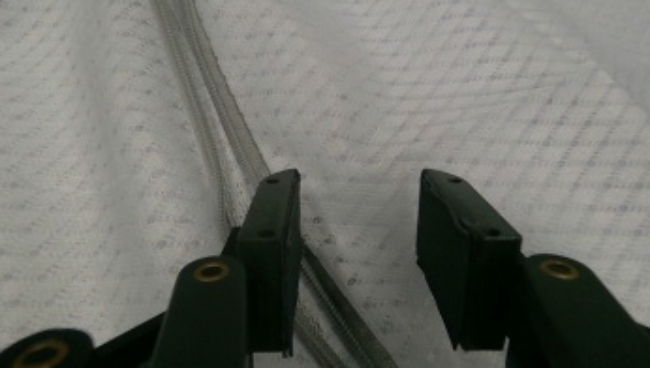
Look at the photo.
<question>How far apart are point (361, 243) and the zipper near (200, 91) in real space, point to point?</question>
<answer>Around 0.076 m.</answer>
